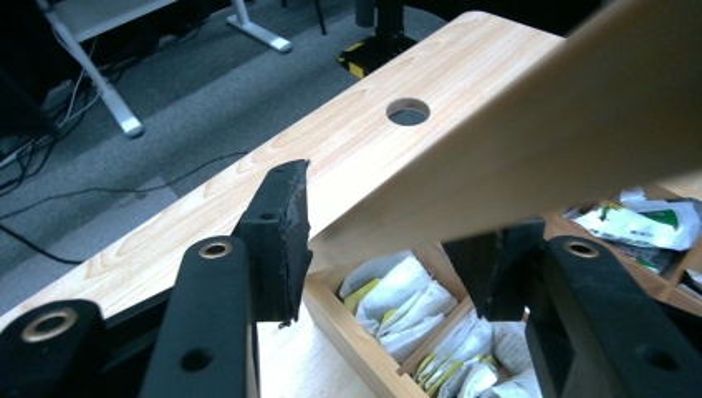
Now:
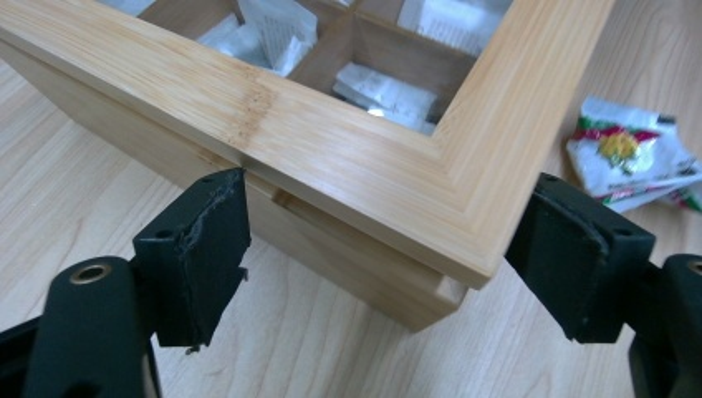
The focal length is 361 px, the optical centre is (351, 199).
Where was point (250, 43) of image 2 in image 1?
[490, 336]
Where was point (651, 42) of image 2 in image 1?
out of view
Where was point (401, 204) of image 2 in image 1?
out of view
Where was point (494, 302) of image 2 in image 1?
out of view
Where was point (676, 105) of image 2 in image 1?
out of view
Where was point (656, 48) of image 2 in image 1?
out of view
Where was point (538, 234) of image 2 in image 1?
on the gripper
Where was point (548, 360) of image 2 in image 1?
out of view
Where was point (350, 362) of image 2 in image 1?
out of view
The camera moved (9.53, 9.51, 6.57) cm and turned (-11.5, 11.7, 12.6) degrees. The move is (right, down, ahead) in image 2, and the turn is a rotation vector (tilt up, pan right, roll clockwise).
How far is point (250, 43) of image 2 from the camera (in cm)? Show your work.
In image 1: (490, 336)
Lens distortion: small
Without the rotation = (490, 336) rotated by (11.5, -11.7, -12.6) degrees = (423, 231)
Parallax in y = 231 - 43 = 188 px
Pixels from centre = 231 - 199 = 32 px
Depth = (focal length × move down - pixels from centre × move ahead) / parallax = (361 × 9.51 - 32 × 6.57) / 188 = (3433.11 - 210.24) / 188 = 3222.87 / 188 = 17.1 cm
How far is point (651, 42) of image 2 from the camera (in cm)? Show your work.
In image 1: out of view, so can't triangulate
Depth by eye ≈ 23.2 cm
